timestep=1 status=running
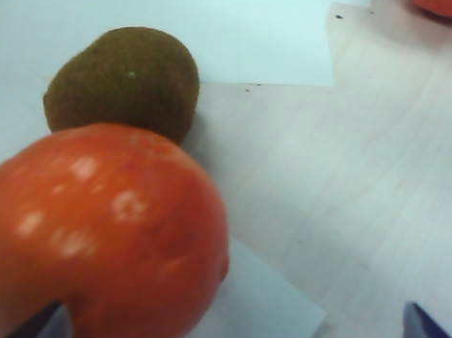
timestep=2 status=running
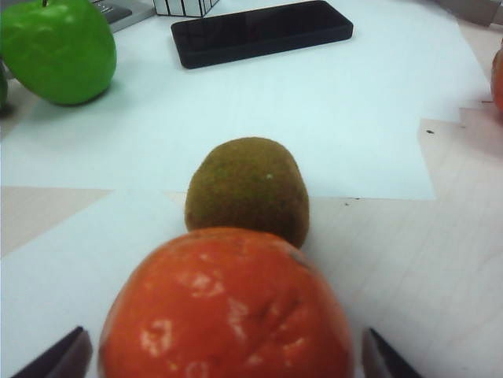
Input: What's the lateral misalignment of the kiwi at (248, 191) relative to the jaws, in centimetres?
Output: The sideways correction needed to align the end effector with the kiwi at (248, 191) is 0.5 cm right.
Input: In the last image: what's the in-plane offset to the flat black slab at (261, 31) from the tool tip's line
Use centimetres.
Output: The lateral and vertical move bringing the gripper in line with the flat black slab at (261, 31) is 1.0 cm right and 4.6 cm up.
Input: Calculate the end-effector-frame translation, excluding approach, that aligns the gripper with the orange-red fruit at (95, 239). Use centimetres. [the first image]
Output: To line the gripper up with the orange-red fruit at (95, 239), it should move 3.4 cm left and 0.6 cm up.
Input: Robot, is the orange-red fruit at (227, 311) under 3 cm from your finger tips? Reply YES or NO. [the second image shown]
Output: YES
